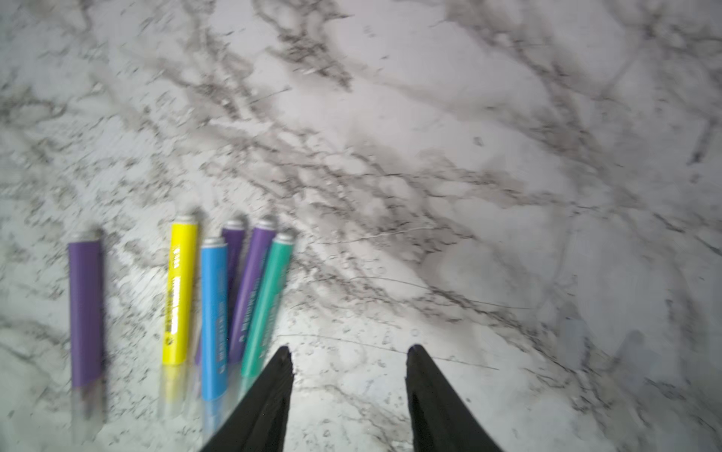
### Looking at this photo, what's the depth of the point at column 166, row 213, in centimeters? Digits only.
19.3

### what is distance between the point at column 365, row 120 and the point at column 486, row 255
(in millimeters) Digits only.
142

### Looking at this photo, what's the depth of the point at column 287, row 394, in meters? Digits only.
0.089

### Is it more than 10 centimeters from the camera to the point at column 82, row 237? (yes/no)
Yes

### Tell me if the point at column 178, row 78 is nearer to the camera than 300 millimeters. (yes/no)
Yes

